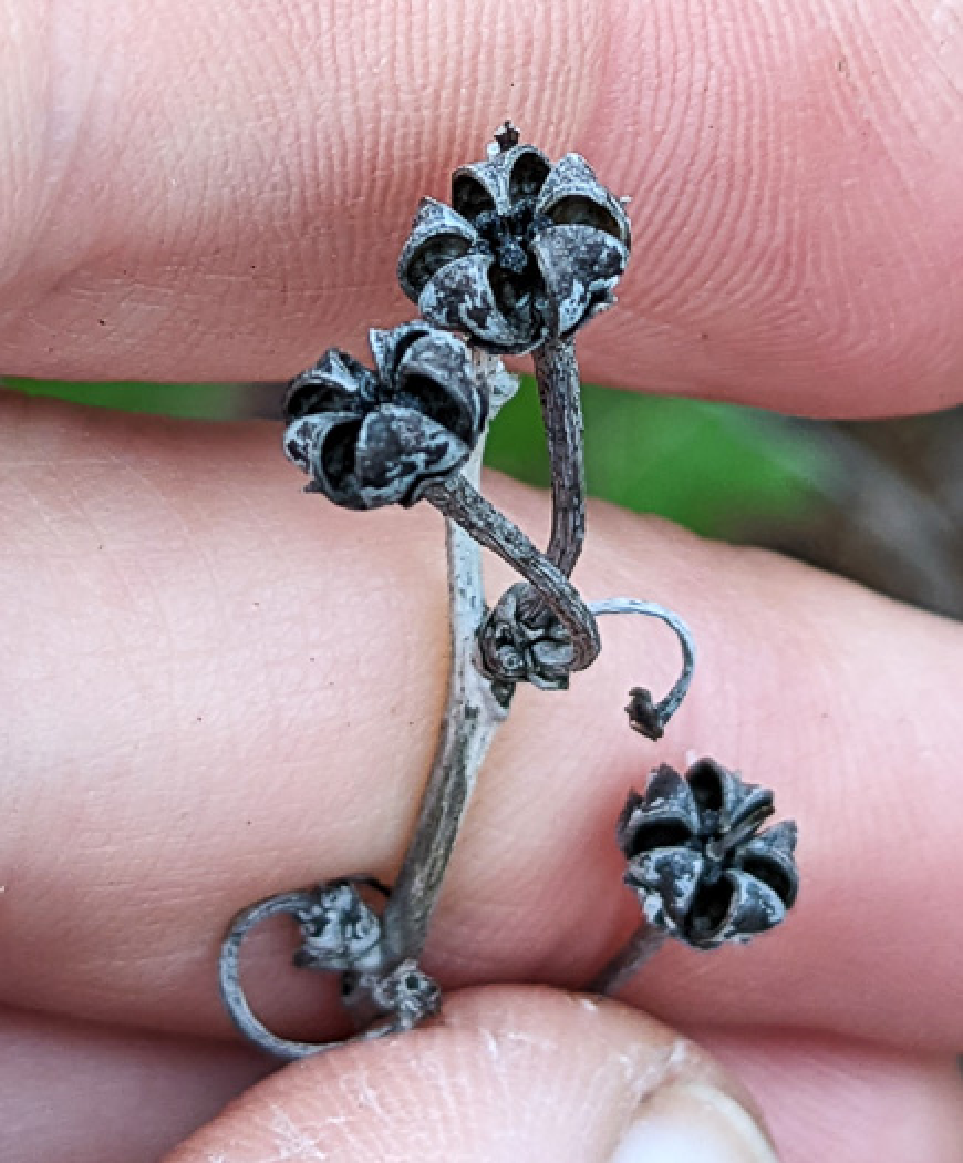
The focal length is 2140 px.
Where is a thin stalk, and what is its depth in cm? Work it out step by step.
Position in the image: (452, 754)
Edges: (412, 958), (483, 439)
Size in the image = √((483 − 412)² + (958 − 439)²) = 524 px
Physical size ≈ 1.8 cm
Depth = focal length × physical size / size in the image = 2140 × 1.8 / 524 = 7.4 cm
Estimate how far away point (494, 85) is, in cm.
6.9
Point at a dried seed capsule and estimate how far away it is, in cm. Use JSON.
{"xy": [516, 249], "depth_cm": 5.7}
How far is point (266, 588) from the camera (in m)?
0.076
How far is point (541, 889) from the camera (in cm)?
8.0
